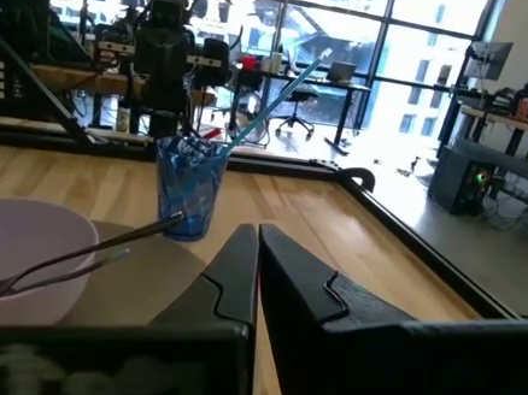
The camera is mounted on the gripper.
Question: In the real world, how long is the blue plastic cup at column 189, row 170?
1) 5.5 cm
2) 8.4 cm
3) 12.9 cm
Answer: 3

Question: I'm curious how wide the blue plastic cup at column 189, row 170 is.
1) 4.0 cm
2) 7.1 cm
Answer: 2

